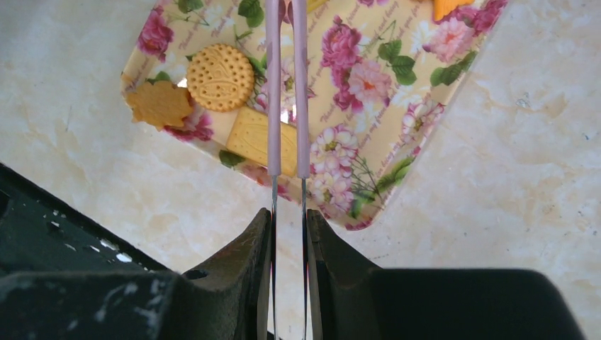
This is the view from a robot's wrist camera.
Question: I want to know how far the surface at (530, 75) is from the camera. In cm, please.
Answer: roughly 23.3 cm

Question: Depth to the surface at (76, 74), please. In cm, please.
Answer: roughly 23.2 cm

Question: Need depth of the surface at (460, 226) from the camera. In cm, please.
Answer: roughly 24.4 cm

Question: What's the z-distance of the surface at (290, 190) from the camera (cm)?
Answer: roughly 23.1 cm

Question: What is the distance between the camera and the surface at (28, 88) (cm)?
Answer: roughly 23.3 cm

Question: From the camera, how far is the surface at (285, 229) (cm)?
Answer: roughly 24.4 cm

